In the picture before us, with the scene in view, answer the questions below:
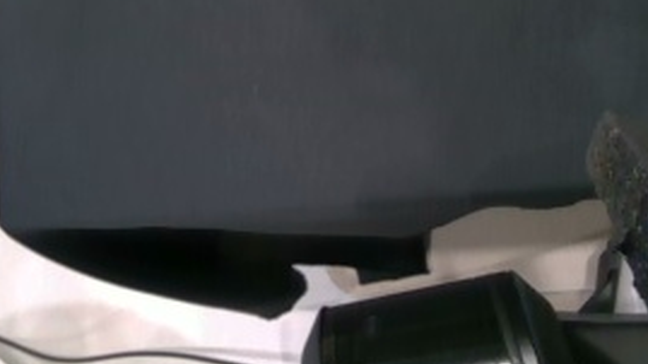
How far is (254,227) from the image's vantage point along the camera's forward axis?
407mm

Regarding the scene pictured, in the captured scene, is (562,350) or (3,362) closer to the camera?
(562,350)

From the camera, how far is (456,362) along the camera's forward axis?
0.24 m

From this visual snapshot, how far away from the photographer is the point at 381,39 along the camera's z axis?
38.4 cm

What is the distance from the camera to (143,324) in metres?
1.24

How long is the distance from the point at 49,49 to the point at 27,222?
0.10 meters

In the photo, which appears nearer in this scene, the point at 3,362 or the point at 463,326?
the point at 463,326

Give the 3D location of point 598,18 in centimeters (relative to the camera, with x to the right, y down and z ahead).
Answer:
(12.0, -7.3, 36.1)

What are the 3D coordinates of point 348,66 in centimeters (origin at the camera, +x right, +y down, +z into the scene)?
(1.1, -5.7, 38.8)

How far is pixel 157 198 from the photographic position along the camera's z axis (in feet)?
1.35

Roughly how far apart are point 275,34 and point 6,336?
3.634 ft

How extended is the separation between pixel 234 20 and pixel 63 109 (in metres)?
0.11

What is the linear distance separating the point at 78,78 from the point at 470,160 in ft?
0.71

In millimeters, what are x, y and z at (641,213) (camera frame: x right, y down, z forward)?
(44, 4, 117)

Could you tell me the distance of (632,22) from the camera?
1.173 feet

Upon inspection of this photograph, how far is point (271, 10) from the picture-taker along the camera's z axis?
39.8cm

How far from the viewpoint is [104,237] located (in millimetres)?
470

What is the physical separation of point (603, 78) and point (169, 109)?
0.690 ft

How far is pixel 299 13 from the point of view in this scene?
39.4 centimetres

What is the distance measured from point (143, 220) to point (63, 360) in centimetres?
96.9
